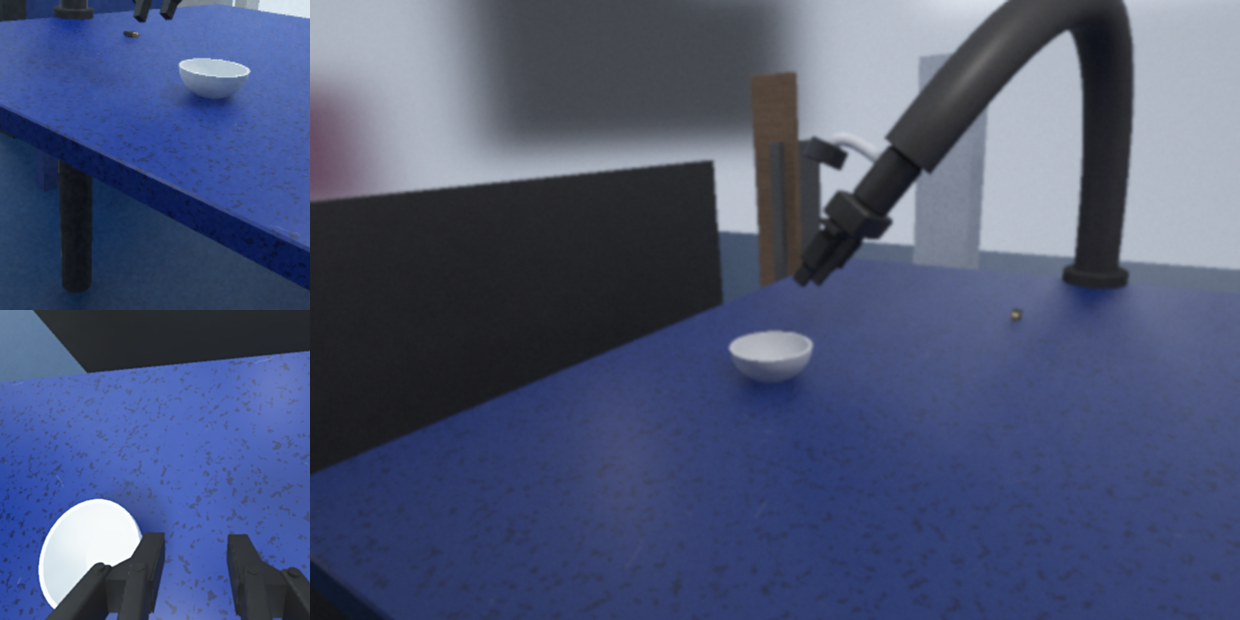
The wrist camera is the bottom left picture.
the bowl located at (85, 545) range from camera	22.5 cm
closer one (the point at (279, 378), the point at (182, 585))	the point at (182, 585)
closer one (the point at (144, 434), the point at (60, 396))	the point at (144, 434)
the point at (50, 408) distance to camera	32.3 cm
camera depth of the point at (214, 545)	18.8 cm
